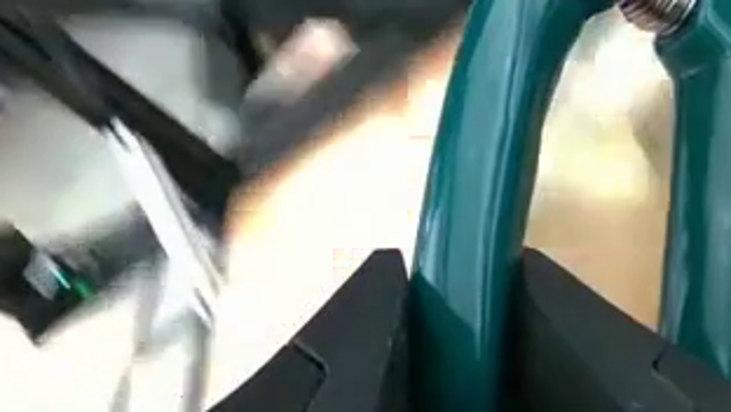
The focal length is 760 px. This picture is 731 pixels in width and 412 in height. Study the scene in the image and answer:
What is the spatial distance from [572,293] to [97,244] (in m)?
0.69

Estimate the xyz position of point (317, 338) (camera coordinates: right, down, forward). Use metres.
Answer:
(-0.005, 0.013, 0.078)

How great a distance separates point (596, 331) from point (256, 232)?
491mm

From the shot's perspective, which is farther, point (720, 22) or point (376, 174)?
point (376, 174)

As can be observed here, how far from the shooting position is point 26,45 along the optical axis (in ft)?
1.67

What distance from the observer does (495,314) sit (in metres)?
0.09

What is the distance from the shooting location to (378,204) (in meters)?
0.46

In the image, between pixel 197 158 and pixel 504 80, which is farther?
pixel 197 158

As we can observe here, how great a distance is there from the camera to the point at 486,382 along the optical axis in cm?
8.9

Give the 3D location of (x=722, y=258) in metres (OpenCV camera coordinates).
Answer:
(0.047, 0.007, 0.100)

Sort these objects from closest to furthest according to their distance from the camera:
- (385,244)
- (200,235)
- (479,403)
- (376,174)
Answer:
1. (479,403)
2. (385,244)
3. (376,174)
4. (200,235)

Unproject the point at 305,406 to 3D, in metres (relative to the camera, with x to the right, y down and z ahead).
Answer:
(-0.005, 0.017, 0.064)

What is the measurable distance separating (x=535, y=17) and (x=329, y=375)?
54 millimetres

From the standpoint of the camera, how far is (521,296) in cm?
9.1

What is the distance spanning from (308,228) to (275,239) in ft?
0.11

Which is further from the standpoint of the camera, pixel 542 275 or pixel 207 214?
pixel 207 214

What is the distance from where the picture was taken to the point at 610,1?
0.10 meters

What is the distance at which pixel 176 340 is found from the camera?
1.797ft

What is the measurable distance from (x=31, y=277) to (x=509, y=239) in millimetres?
676

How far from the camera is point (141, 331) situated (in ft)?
1.96

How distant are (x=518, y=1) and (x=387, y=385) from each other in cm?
5.3

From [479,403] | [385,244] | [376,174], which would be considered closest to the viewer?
[479,403]

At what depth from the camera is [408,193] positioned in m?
0.45
